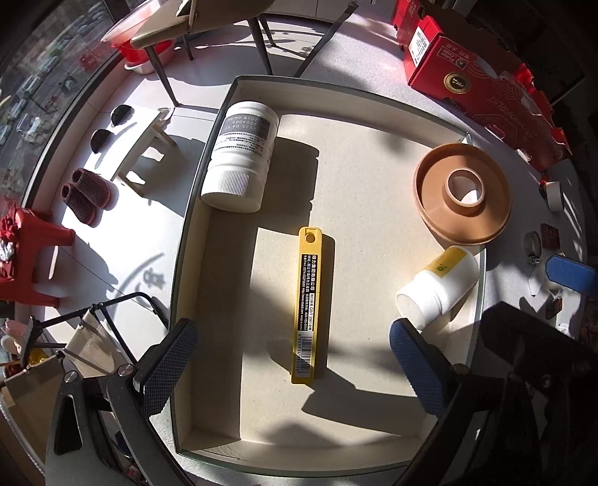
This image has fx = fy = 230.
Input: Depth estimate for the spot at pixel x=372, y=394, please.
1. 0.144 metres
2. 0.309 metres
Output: 1. 0.144 metres
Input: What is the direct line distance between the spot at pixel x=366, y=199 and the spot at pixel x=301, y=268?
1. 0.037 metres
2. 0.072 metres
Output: 2. 0.072 metres
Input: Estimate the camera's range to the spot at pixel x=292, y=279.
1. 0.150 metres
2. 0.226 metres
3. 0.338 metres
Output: 1. 0.150 metres
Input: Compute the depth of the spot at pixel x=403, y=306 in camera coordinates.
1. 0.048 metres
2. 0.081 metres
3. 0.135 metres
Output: 3. 0.135 metres
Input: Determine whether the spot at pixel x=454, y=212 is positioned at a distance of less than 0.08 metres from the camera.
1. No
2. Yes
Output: 1. No
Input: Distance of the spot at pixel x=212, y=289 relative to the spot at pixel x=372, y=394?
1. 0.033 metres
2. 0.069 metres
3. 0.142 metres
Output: 3. 0.142 metres
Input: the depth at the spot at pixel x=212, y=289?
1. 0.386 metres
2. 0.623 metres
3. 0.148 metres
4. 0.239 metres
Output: 3. 0.148 metres
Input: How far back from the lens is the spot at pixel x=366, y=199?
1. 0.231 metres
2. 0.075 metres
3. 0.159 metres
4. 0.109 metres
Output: 3. 0.159 metres
